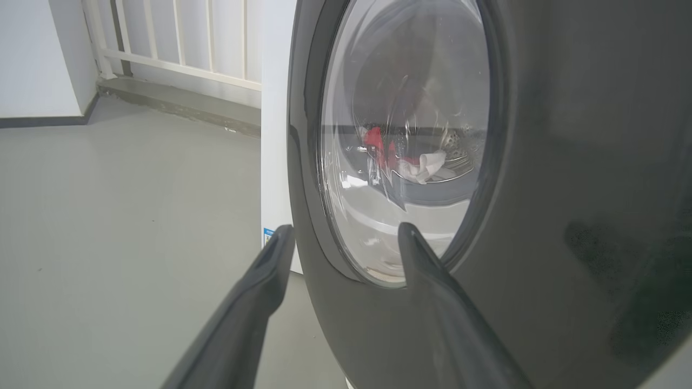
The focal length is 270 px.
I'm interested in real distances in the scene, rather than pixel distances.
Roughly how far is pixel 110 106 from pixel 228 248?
132.8cm

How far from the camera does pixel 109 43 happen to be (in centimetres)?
118.2

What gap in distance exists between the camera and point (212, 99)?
1309 millimetres

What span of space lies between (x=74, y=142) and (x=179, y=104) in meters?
0.440

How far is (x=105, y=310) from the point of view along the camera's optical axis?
507 millimetres

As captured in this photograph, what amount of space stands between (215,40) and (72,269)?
973mm

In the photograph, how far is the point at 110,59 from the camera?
1.229 metres

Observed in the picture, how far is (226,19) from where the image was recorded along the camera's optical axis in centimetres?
102.7

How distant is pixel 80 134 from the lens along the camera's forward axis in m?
1.091

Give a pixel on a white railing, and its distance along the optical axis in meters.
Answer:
(178,37), 1.092 meters

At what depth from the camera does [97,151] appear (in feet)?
3.286

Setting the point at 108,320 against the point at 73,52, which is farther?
the point at 73,52

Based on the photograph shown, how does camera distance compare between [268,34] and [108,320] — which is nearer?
[268,34]

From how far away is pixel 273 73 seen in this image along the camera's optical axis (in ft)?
1.376

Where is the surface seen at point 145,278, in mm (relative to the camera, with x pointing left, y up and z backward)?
(463, -208, -587)

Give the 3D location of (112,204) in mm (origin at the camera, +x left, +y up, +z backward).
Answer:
(708, -47, -764)

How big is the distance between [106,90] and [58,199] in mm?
841

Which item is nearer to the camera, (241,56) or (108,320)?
(108,320)
